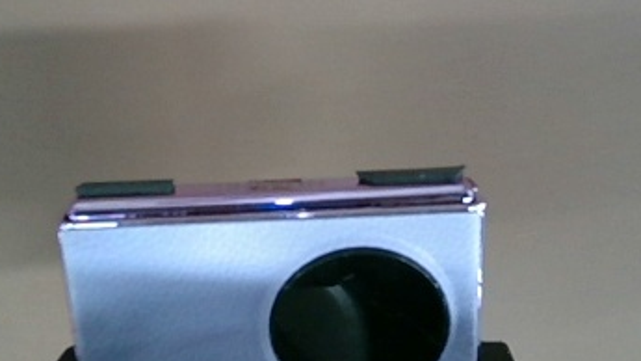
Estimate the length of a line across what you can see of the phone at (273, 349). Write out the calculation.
Real size: about 7.2 cm
Opposite edges: (77, 349), (476, 349)
Size in pixels = 476 - 77 = 399 px
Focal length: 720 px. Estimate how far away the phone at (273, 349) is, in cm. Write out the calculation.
Depth = focal length * real size / size in pixels = 720 * 7.2 / 399 = 13.0 cm
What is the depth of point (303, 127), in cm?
27.1
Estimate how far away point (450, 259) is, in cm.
12.5
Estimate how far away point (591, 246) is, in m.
0.335
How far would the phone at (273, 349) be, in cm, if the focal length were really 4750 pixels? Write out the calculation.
Depth = focal length * real size / size in pixels = 4750 * 7.2 / 399 = 85.7 cm
